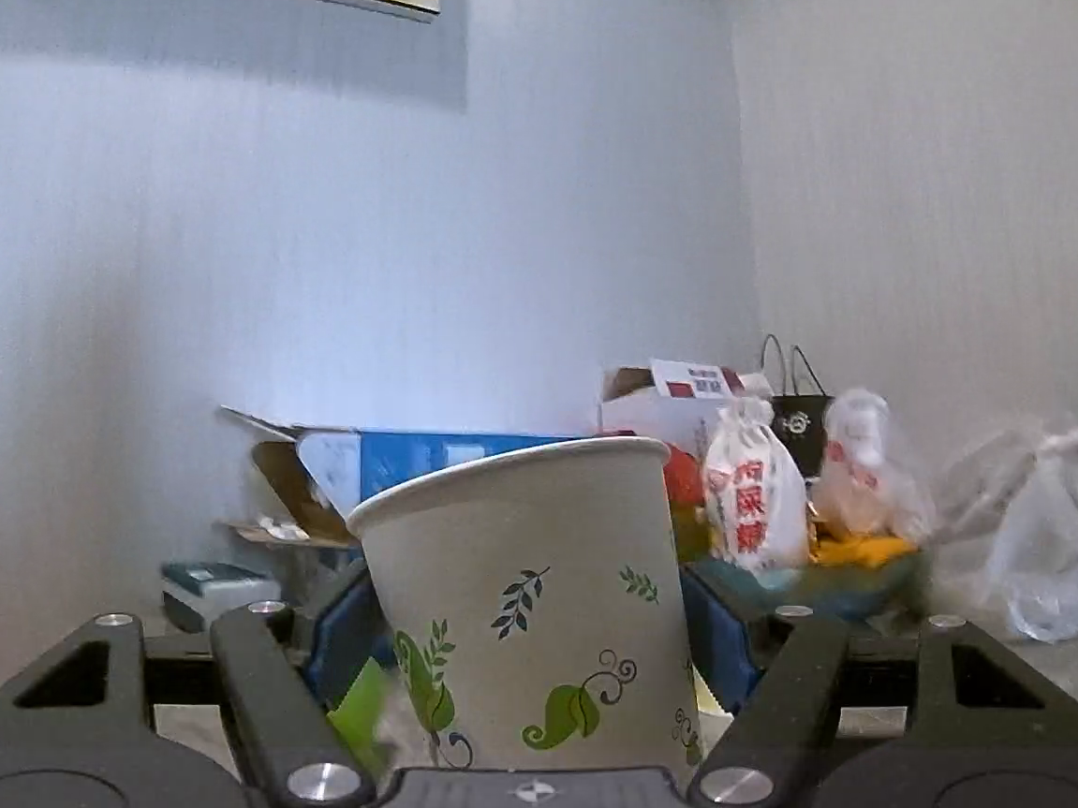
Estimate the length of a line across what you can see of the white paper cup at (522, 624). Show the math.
Physical span: about 5.2 cm
Edge pixels: (394, 639), (682, 606)
Span in pixels = sqrt((682 - 394)^2 + (639 - 606)^2) = 290 px
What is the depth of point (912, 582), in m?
0.630
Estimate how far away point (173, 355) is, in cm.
73.5
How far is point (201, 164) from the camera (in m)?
0.756
